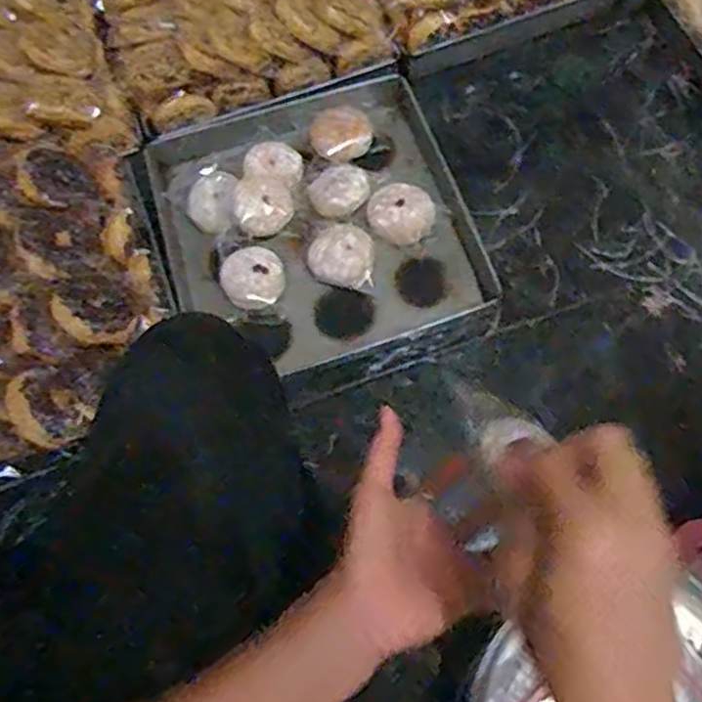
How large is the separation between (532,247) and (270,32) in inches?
19.24

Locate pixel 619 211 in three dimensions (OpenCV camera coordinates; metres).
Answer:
(0.406, -0.210, 1.019)

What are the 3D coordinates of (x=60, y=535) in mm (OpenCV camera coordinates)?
(-366, 229, 957)

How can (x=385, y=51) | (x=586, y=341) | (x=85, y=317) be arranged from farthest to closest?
1. (x=385, y=51)
2. (x=586, y=341)
3. (x=85, y=317)

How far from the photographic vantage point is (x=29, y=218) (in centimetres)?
89.0

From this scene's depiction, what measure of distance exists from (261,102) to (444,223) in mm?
342

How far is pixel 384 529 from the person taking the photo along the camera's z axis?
42.2cm

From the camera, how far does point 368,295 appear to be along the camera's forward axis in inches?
38.67

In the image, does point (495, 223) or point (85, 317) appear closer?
point (85, 317)

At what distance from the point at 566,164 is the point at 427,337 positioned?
36.5 cm

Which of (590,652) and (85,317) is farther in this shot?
(85,317)

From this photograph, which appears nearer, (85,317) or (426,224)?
(85,317)

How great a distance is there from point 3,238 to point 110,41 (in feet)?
1.215

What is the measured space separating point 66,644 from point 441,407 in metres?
0.549

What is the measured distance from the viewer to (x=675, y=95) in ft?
3.555

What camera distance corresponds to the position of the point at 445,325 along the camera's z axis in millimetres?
958

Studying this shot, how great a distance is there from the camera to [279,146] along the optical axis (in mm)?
1061

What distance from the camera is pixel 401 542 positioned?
0.426 metres

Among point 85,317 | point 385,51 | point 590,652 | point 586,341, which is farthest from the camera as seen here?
point 385,51

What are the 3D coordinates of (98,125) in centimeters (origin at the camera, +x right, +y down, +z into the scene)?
(-36.2, -32.7, 100.8)

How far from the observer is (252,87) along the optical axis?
1036mm

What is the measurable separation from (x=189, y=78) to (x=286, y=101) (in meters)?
0.148

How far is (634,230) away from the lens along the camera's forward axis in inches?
39.54
